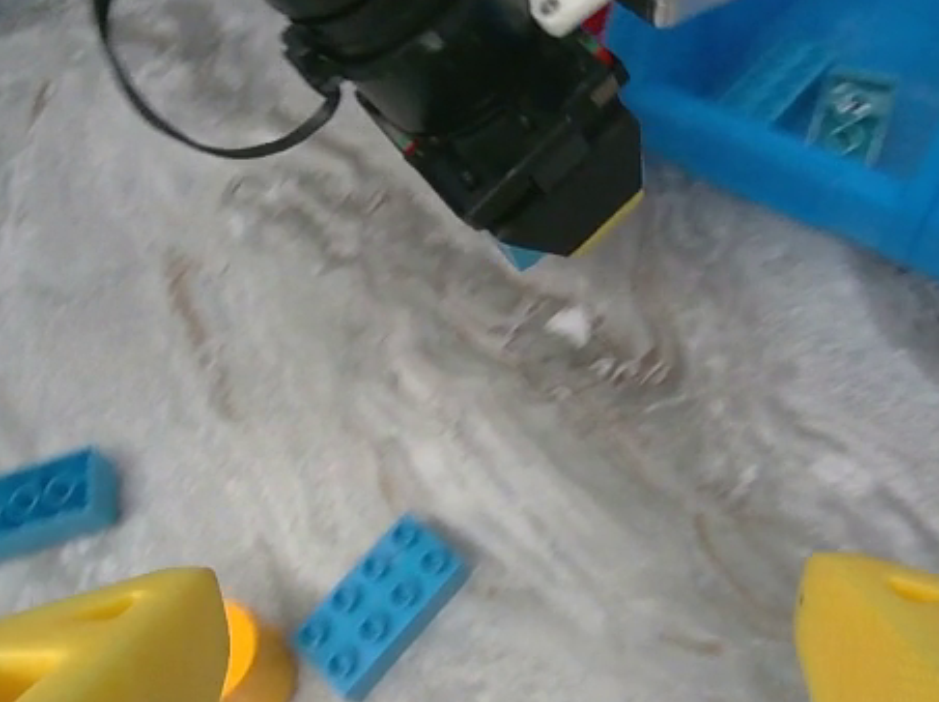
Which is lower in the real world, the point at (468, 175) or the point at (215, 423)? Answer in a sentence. The point at (215, 423) is lower.
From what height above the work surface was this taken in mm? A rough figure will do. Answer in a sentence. The camera is at 322 mm.
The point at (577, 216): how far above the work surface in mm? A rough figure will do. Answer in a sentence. Its height is 106 mm.
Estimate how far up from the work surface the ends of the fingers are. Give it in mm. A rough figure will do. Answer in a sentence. I'd estimate 226 mm.
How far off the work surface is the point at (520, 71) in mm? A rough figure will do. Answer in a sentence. It's 167 mm up.
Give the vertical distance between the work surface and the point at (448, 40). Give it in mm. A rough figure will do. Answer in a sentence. It's 189 mm up.
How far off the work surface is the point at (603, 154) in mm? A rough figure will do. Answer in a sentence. Its height is 128 mm.
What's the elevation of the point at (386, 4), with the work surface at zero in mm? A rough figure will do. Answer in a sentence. It's 205 mm up.
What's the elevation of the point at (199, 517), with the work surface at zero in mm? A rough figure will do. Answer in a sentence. It's 0 mm up.
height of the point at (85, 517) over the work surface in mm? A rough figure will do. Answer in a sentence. Its height is 15 mm.
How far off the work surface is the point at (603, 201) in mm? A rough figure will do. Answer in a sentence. It's 106 mm up.
